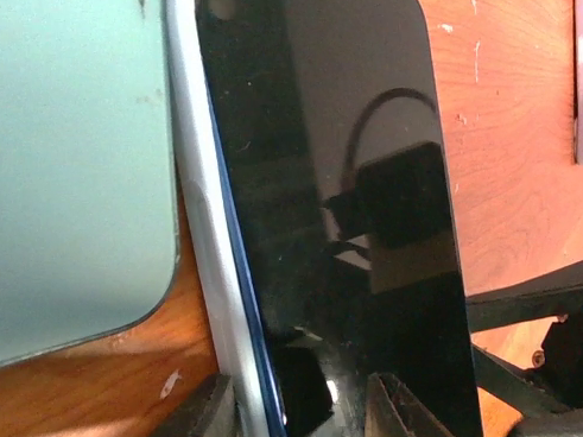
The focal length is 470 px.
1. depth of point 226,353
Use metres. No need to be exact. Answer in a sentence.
The estimated depth of point 226,353 from the camera is 0.09 meters.
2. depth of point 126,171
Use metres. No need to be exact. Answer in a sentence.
The estimated depth of point 126,171 from the camera is 0.07 meters.
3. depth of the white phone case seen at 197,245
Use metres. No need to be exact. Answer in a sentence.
The estimated depth of the white phone case seen at 197,245 from the camera is 0.09 meters.
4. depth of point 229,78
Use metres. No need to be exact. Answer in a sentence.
The estimated depth of point 229,78 from the camera is 0.08 meters.
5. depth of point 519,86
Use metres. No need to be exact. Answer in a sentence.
The estimated depth of point 519,86 from the camera is 0.26 meters.
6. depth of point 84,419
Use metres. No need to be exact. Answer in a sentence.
The estimated depth of point 84,419 from the camera is 0.07 meters.
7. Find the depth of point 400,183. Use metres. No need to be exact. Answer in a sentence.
In camera coordinates, point 400,183 has a depth of 0.12 meters.
